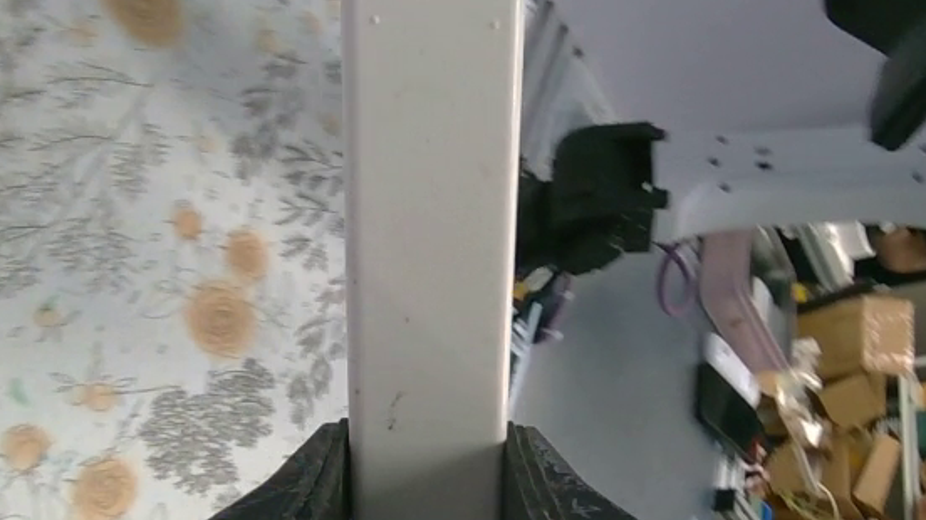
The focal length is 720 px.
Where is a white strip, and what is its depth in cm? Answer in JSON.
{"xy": [430, 41], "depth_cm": 10.8}
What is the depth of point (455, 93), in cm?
11.0
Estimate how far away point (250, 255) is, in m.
0.408
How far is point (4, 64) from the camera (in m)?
0.322
